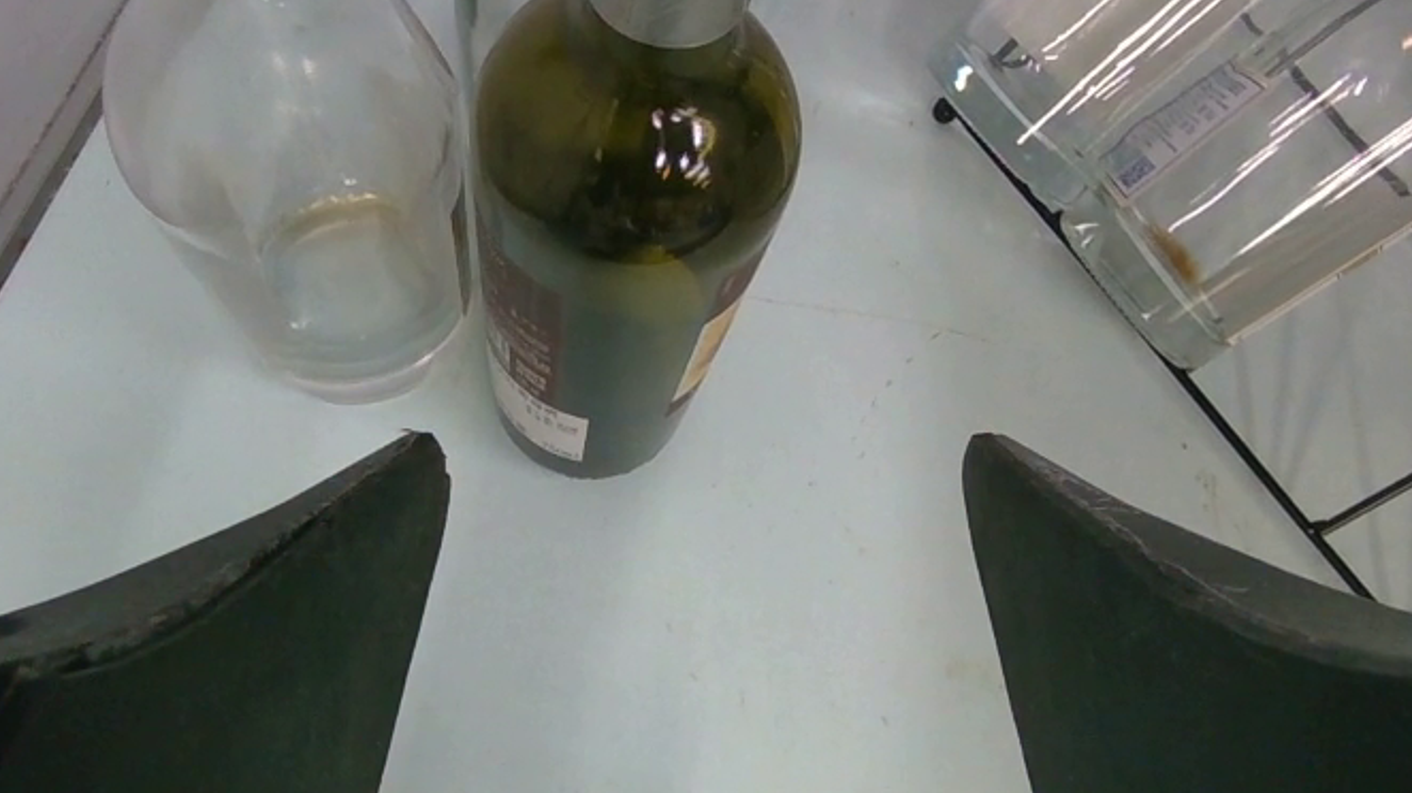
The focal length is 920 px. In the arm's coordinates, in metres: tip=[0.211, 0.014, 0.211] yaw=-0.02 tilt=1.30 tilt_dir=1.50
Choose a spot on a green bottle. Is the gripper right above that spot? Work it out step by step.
Green bottle: at (632, 190)
Where the gripper would land: (608, 614)
Offset right in the picture ≈ -0.010 m, after correcting for the viewing angle (in raw pixels, the point is right of the landing spot)
Offset up in the picture ≈ 0.056 m
Picture right, in the arm's axes = (cos(yaw), sin(yaw)) = (cos(-0.02), sin(-0.02)) = (1.000, -0.020)
Picture up, in the arm's axes = (-sin(yaw), cos(yaw)) = (0.020, 1.000)
Move = offset right × picture right + offset up × picture up = -0.010 × (1.000, -0.020) + 0.056 × (0.020, 1.000) = (-0.009, 0.056) m
Target = tip + move = (0.211, 0.014) + (-0.009, 0.056) = (0.202, 0.070) m
Length of the move = √((-0.009)² + 0.056²) = 0.057 m
Lined up (within 0.02 m)? 0.057 ≥ 0.02, so no
